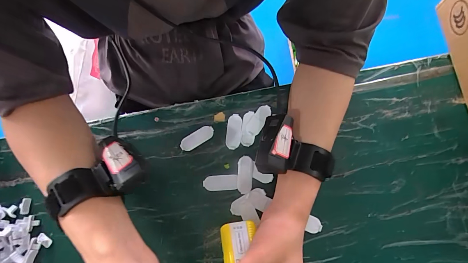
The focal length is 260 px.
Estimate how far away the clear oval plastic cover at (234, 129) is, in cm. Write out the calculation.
Opposite edges: (235, 113), (232, 149)
Real span ~ 5.1 cm
Apparent span = sqrt((235 - 232)**2 + (149 - 113)**2) = 36 px
Depth = focal length * real span / apparent span = 260 * 5.1 / 36 = 36.8 cm
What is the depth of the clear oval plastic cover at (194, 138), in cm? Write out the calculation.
Opposite edges: (180, 148), (213, 128)
Real span ~ 5.4 cm
Apparent span = sqrt((213 - 180)**2 + (148 - 128)**2) = 39 px
Depth = focal length * real span / apparent span = 260 * 5.4 / 39 = 36.0 cm
